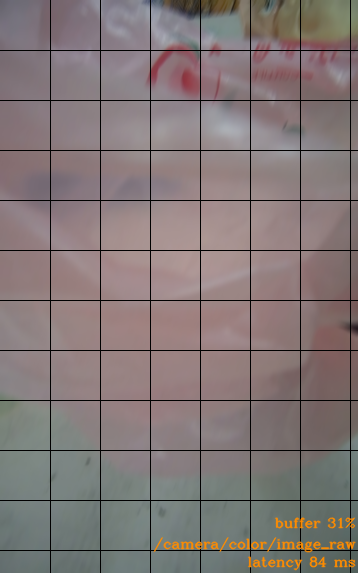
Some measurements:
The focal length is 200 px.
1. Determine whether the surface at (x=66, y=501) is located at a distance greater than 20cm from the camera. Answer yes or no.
no
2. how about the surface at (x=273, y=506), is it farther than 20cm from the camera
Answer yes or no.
no
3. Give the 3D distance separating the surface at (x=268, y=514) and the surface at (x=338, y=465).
3.9cm
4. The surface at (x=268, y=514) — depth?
9.2cm
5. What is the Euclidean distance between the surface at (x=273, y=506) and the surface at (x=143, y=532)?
5.8cm
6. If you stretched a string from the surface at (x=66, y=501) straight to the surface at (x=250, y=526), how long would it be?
8.5cm
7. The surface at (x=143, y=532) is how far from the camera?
9.4cm
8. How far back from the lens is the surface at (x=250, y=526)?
9.1cm
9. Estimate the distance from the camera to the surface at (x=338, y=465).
9.7cm
